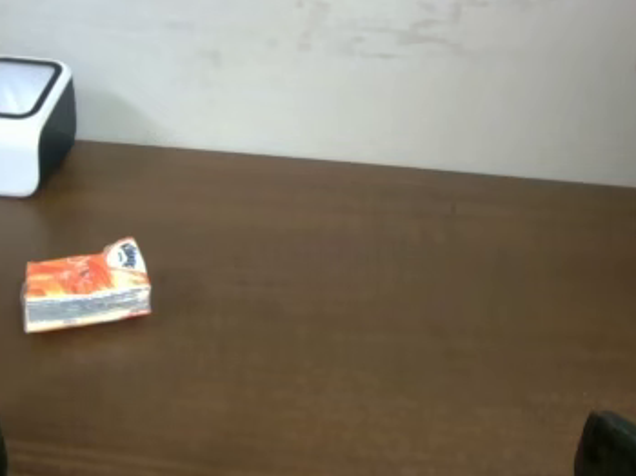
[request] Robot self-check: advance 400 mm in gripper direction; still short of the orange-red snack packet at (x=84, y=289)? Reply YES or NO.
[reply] NO
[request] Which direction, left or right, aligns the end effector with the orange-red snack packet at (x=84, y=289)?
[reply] Left, I think.
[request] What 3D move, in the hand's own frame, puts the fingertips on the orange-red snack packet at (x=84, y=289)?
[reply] It's 124 mm to the left, 112 mm down and 233 mm forward in the gripper's frame.
